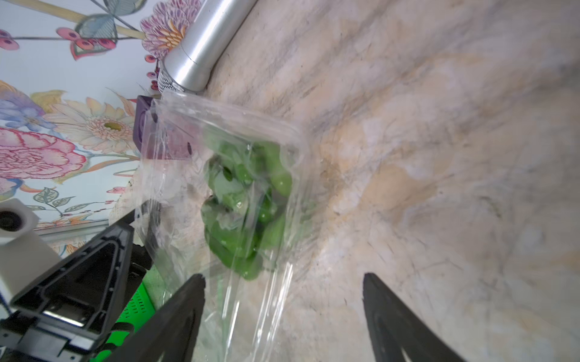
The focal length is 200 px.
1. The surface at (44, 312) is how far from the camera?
0.146m
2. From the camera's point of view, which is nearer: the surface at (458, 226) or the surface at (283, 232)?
the surface at (458, 226)
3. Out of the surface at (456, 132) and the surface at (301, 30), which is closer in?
the surface at (456, 132)
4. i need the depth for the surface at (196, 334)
0.088m
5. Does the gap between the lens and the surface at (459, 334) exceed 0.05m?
yes
